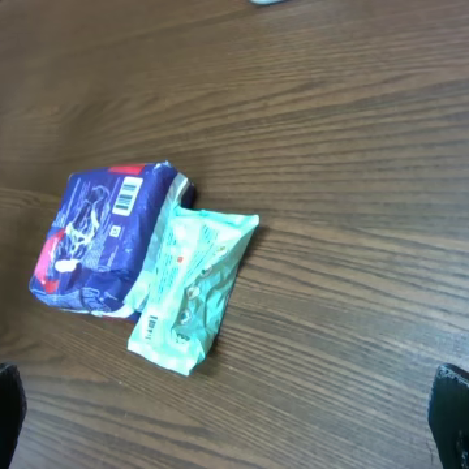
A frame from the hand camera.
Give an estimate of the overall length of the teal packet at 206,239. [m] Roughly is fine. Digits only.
0.12
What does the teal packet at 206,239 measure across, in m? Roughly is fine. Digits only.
0.06
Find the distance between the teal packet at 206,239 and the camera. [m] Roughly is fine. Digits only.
0.32
